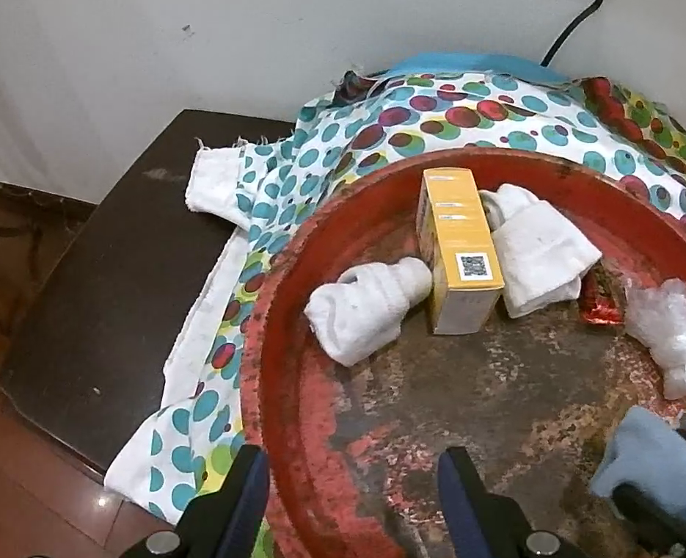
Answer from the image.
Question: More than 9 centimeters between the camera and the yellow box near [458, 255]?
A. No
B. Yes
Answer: B

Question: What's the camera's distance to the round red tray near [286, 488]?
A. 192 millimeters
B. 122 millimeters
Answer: A

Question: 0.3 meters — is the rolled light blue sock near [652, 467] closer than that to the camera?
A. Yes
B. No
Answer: A

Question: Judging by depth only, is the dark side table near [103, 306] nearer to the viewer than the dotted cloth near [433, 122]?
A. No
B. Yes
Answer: A

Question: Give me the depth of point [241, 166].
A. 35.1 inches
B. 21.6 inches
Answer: B

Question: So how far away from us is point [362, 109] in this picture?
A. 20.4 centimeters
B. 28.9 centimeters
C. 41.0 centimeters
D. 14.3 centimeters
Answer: C

